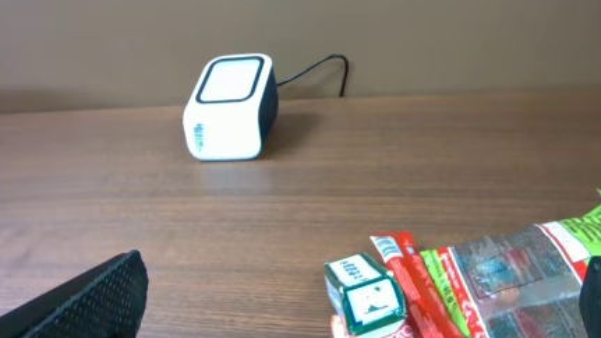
<question>how far from the barcode at column 385, row 243 are the gripper tips right now
(Unit: centimeters) No need to be exact.</question>
<answer>25</answer>
